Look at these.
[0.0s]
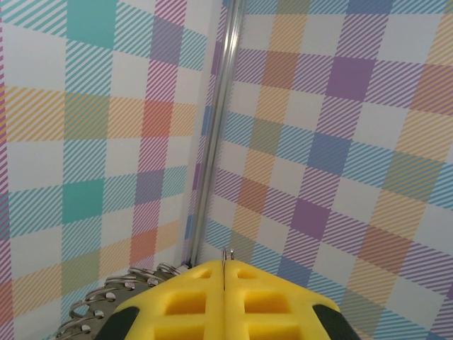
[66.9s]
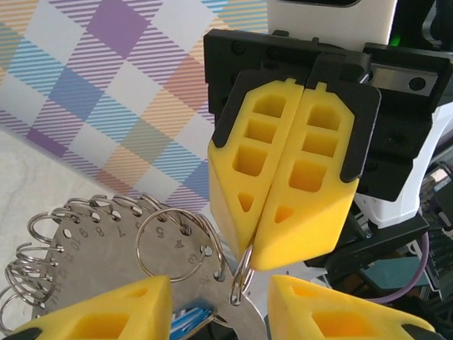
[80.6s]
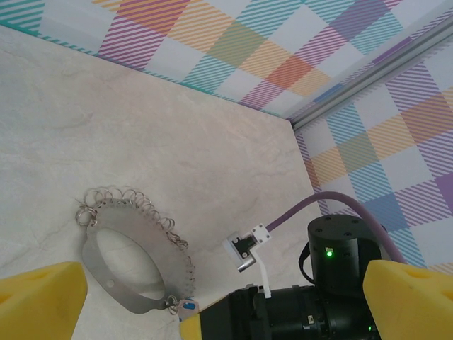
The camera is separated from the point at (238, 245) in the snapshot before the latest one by 9.9 cm.
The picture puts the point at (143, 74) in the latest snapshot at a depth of 52.2 cm.
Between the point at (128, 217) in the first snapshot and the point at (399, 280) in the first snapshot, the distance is 64.6 cm.
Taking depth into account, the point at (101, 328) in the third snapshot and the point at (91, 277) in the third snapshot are 5.7 cm apart.
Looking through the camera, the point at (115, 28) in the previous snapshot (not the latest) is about 60.4 cm away.
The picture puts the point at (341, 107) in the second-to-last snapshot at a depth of 11.3 cm.
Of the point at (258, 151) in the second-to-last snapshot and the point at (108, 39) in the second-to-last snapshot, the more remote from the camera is the point at (108, 39) in the second-to-last snapshot.
